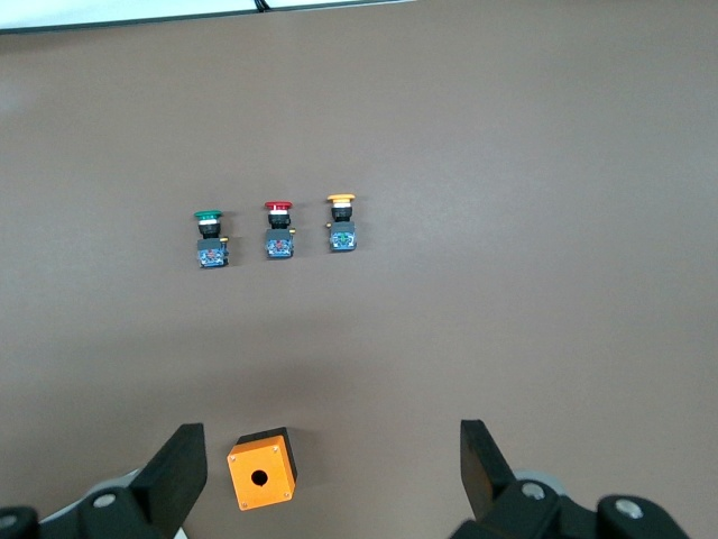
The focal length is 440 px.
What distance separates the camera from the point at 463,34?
0.62 m

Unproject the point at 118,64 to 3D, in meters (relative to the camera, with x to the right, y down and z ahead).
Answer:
(-0.350, -0.297, 0.618)

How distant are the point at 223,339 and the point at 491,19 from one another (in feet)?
1.99

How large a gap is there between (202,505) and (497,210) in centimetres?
62.0

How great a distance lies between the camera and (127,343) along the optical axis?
63.4 centimetres

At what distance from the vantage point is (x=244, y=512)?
2.119ft

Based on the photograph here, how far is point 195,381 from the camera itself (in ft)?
2.09

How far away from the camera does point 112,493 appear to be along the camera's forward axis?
0.351 feet

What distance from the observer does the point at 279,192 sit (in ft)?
2.06

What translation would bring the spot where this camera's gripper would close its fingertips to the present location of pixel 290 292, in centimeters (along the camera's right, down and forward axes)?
(-9.4, -2.9, 47.1)

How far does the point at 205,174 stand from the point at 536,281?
0.51 m

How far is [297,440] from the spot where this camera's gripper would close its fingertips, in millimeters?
523

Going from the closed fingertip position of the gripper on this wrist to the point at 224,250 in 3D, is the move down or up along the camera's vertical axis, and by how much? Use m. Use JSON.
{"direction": "up", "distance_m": 0.088}

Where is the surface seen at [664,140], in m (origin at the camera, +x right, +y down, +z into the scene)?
(0.444, -0.191, 0.631)

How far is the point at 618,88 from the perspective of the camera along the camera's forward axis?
0.63 meters

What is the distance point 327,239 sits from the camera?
632mm

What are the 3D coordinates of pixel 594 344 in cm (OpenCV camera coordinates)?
(34.6, 10.9, 64.2)

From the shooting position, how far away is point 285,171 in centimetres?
62.8

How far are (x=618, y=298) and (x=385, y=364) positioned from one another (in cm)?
36.0

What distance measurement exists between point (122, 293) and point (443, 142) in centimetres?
51.7

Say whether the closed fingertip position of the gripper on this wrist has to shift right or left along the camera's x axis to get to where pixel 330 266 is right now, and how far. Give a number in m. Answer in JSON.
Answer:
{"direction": "left", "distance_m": 0.035}

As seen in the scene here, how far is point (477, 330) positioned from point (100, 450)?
0.59 m
